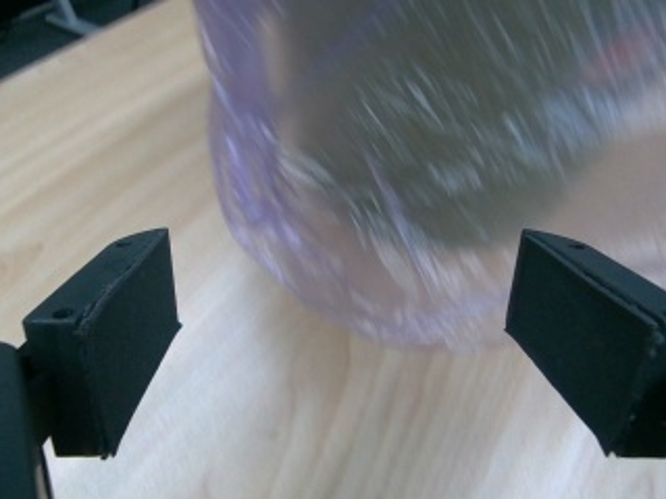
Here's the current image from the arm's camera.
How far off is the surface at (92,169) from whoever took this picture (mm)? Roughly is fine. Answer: 280 millimetres
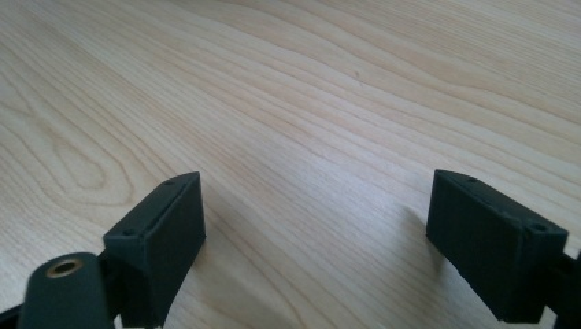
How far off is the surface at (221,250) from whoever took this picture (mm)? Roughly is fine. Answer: 100 millimetres
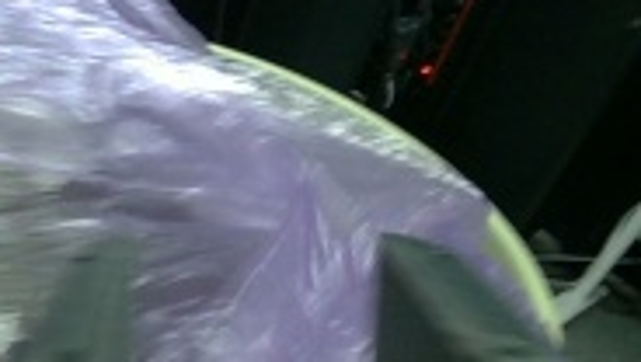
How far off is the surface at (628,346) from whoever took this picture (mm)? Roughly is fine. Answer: 2005 millimetres
